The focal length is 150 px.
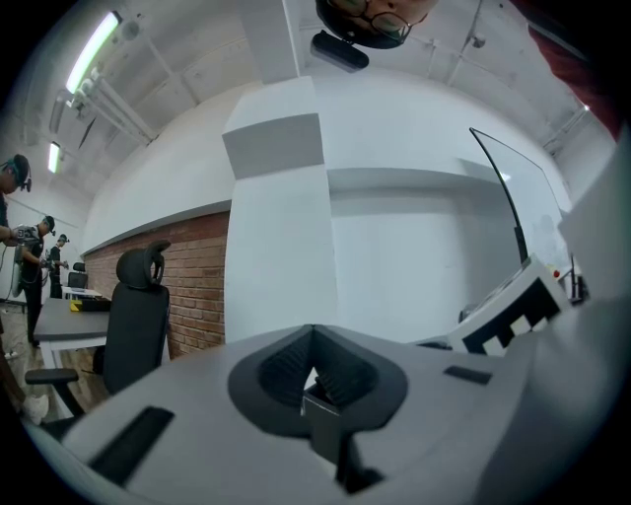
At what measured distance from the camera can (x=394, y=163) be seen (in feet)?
1.82

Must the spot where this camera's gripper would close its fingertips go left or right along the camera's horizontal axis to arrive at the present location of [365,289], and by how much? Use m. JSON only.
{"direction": "right", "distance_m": 0.204}

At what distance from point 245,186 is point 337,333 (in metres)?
0.66

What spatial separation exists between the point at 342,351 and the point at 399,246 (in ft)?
2.21

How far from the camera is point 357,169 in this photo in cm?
56.7

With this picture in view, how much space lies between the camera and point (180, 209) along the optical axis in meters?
0.66

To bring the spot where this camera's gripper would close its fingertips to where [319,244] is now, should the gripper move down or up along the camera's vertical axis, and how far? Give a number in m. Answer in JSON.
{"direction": "up", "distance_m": 0.080}

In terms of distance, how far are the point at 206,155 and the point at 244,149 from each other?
52.5cm

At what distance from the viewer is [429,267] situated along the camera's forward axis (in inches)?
23.34

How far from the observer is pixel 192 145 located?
79.6 centimetres

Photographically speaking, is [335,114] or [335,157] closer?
[335,157]

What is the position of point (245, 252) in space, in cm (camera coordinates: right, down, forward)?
(-24.6, 0.2, 49.8)

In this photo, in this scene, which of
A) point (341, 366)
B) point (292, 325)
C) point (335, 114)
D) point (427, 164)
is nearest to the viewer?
point (341, 366)

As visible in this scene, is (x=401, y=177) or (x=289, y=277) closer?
(x=289, y=277)

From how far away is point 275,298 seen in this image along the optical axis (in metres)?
0.45

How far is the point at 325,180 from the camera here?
1.733 ft

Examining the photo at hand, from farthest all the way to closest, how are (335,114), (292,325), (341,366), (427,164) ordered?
(335,114) → (427,164) → (292,325) → (341,366)

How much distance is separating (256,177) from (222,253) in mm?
438

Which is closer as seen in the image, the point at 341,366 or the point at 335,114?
the point at 341,366

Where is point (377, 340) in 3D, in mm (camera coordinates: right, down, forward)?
(37, 53, 77)

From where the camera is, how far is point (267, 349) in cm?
6.8

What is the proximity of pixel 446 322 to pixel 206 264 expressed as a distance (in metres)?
1.26

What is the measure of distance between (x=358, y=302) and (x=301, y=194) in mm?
489

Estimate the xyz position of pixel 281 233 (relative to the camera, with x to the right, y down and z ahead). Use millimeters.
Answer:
(-116, -66, 497)

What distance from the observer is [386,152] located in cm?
57.1

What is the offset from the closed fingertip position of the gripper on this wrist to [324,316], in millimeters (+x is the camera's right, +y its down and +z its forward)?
(20, 138, 314)

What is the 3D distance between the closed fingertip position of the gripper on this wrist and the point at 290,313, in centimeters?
36.4
